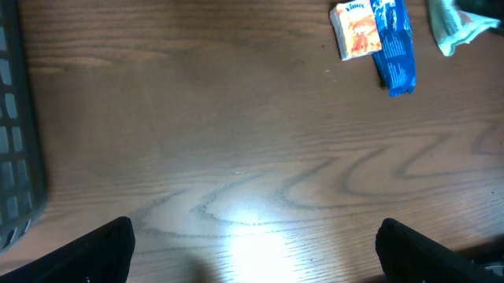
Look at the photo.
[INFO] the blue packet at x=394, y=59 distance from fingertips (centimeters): 35.8
